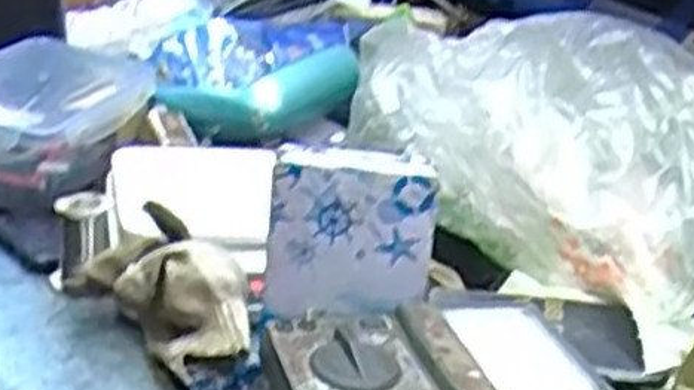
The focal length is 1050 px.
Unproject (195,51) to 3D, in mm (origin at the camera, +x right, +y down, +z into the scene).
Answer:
(-148, -140, 1029)

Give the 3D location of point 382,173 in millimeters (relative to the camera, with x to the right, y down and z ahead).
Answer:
(21, -13, 609)

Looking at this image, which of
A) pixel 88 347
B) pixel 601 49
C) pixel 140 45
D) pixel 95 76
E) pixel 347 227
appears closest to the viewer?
pixel 347 227

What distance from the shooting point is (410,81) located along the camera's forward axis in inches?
31.05

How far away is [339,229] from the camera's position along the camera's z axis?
62.0 cm

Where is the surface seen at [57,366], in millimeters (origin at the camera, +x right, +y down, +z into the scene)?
(-180, 107, 657)

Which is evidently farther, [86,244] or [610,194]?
[86,244]

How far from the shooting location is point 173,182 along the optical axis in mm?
884

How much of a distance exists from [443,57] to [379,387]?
27.6 cm

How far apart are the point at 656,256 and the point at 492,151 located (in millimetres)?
123

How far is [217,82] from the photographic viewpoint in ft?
3.381

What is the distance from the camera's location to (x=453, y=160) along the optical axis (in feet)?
2.320

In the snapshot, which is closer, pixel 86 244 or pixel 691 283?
pixel 691 283

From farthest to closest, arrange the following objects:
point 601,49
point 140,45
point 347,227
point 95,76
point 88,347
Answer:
1. point 140,45
2. point 95,76
3. point 601,49
4. point 88,347
5. point 347,227

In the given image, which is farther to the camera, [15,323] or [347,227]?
[15,323]

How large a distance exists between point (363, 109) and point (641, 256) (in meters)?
0.309

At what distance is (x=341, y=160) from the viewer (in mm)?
615

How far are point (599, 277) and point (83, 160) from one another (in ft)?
1.396

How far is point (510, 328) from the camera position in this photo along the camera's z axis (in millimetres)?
628

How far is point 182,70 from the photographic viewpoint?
40.12 inches

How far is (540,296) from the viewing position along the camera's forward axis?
713mm

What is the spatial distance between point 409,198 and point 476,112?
0.108m

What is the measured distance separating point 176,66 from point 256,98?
0.124 m
